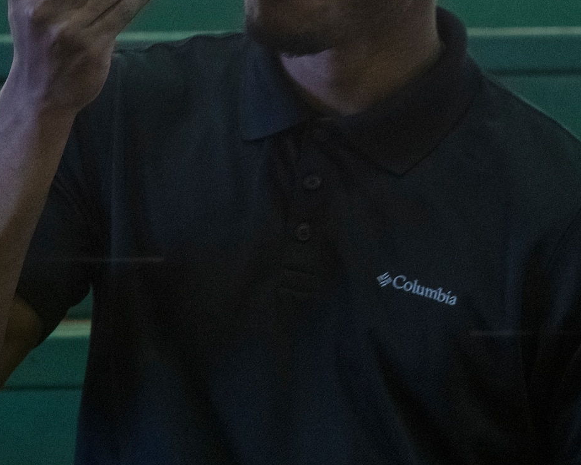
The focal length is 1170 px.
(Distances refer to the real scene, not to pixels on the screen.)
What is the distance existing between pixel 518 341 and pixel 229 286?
0.27 m

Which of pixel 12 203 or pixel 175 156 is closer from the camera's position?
pixel 12 203

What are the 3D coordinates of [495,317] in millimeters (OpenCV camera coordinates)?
(189, 78, 1075)

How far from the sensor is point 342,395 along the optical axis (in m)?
1.06

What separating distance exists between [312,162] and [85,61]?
0.94 feet

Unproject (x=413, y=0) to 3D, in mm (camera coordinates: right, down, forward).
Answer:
(129, -243, 1212)

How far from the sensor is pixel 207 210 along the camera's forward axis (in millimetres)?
1106

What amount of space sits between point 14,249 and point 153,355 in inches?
7.3

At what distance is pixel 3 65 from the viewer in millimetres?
2047

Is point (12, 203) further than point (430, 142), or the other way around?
point (430, 142)

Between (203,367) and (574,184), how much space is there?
0.39 m

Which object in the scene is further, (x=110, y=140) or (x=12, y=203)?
(x=110, y=140)

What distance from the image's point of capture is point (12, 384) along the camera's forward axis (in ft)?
6.13

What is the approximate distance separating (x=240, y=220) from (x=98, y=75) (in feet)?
0.77

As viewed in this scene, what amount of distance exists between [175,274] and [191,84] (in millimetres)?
205

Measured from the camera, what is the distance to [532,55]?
204 cm

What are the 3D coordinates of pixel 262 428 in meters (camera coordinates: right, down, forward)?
(-0.02, 0.17, 1.05)

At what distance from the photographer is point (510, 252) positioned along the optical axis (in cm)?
109

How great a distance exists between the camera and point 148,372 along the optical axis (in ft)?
3.52

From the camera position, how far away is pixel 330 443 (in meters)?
1.05

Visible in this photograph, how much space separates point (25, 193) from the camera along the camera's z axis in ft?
3.09
